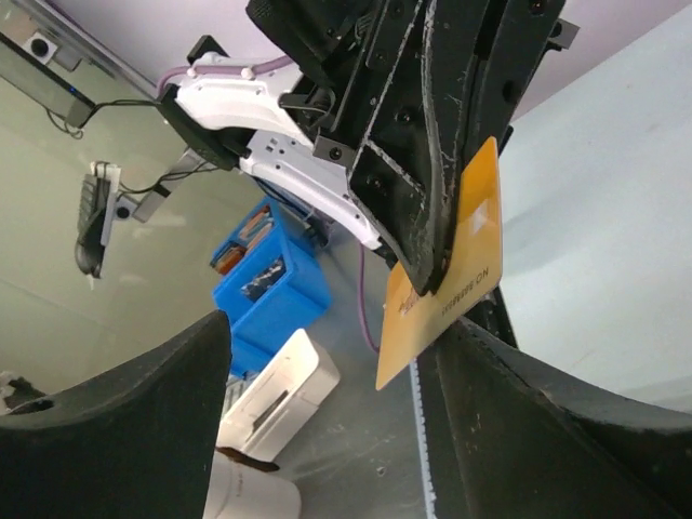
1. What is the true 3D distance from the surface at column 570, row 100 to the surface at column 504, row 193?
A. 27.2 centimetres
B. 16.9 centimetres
B.
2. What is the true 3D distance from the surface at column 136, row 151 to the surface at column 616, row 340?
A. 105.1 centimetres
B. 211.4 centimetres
A.
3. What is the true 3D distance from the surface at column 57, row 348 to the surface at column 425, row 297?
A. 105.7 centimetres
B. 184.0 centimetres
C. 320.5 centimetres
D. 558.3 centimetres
B.
